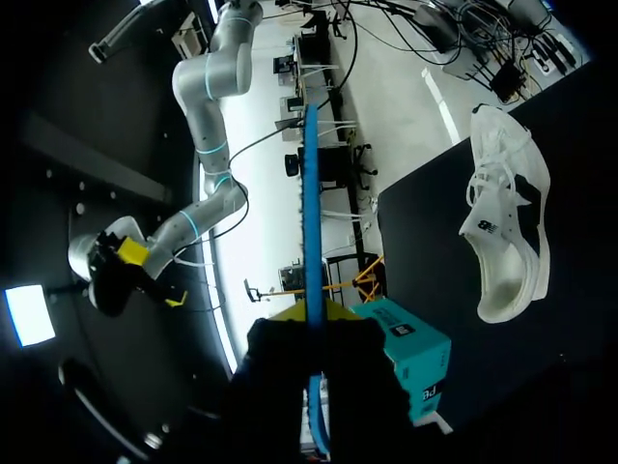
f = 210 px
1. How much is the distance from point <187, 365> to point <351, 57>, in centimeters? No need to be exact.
About 557 centimeters.
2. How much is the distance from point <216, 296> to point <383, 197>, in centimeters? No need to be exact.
About 310 centimeters.
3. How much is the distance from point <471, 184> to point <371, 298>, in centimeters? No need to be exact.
About 262 centimeters.
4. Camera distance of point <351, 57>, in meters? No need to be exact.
About 2.18 meters.
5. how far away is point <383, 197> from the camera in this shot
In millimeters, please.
About 685 millimeters.
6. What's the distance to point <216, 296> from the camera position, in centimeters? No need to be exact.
About 289 centimeters.
